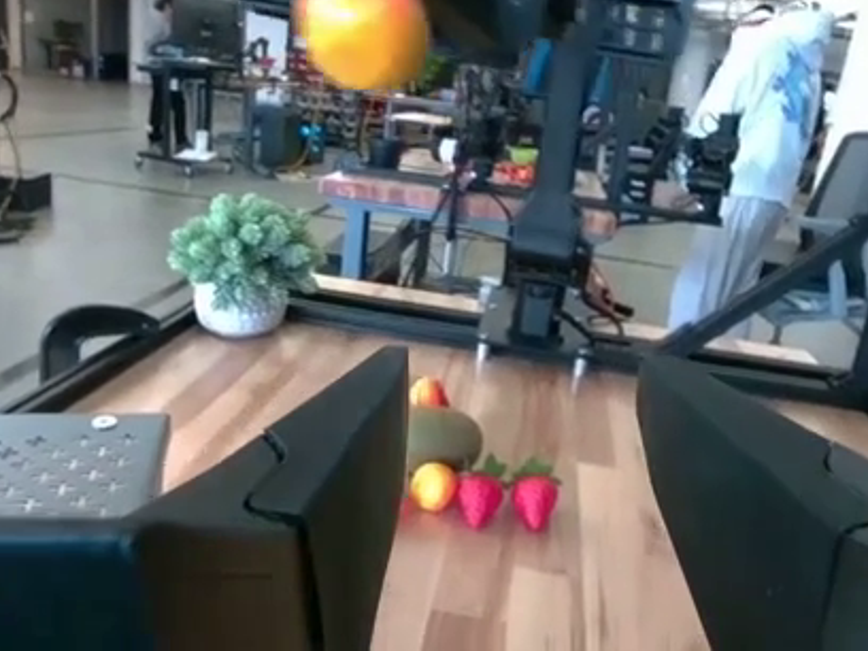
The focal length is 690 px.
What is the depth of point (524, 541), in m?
0.468
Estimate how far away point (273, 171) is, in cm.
546.2
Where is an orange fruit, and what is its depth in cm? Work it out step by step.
Position in the image: (362, 20)
Opposite edges: (305, 49), (424, 2)
Size in pixels = √((424 - 305)² + (49 - 2)²) = 128 px
True size ≈ 3.4 cm
Distance from the camera = focal length × true size / size in pixels = 690 × 3.4 / 128 = 18.3 cm
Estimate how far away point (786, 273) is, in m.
0.714
